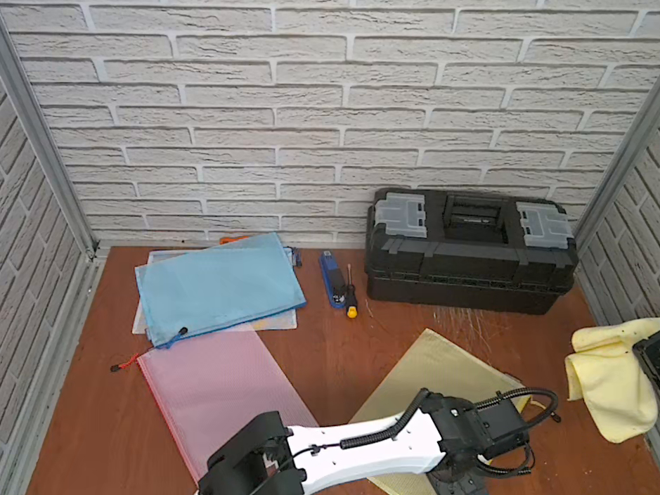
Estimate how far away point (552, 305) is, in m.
1.09
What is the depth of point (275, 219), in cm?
121.6
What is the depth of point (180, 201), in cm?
117.4
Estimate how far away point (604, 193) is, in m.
1.11
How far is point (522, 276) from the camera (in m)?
1.00
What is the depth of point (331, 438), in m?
0.53
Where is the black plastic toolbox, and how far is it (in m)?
(481, 251), 0.998 m
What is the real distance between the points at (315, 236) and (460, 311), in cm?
39.1
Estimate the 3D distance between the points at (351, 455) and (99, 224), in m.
0.95
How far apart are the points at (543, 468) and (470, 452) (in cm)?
42.4
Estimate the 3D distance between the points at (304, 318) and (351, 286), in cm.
13.3
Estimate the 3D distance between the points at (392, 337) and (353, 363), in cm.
10.8
